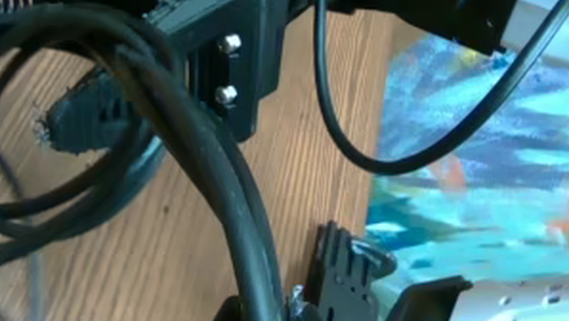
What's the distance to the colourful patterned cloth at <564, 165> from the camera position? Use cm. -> 110.0
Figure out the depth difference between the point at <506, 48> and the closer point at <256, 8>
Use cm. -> 6.8
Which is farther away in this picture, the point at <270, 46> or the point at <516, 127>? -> point at <516, 127>
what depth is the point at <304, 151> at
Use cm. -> 63.5
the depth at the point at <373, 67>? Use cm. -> 78.2
